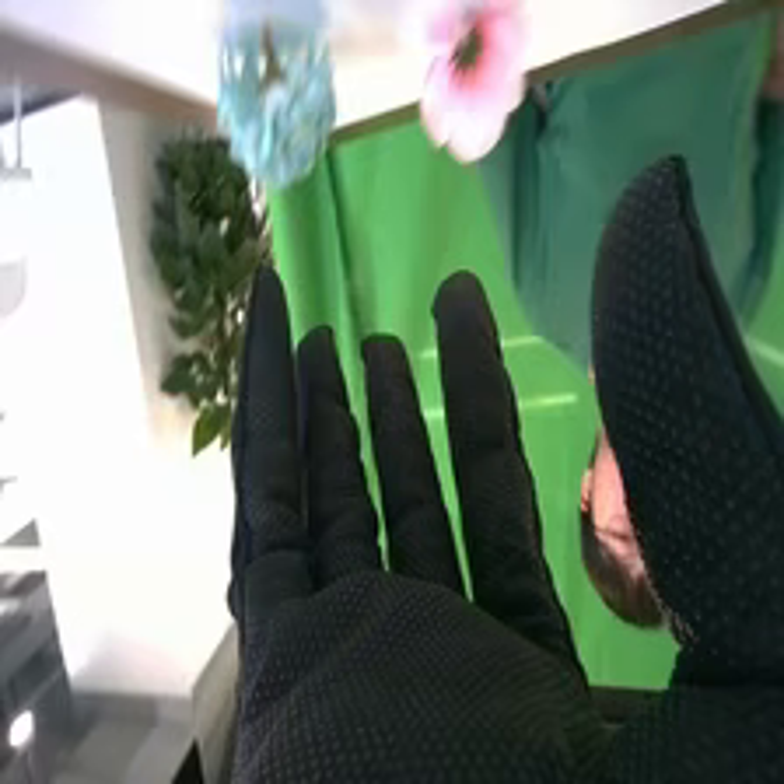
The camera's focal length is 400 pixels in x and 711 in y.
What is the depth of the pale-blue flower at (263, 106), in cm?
14.8
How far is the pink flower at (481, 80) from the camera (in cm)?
18.5
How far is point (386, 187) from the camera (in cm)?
126.8
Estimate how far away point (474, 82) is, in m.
0.182
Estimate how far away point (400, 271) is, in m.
1.291
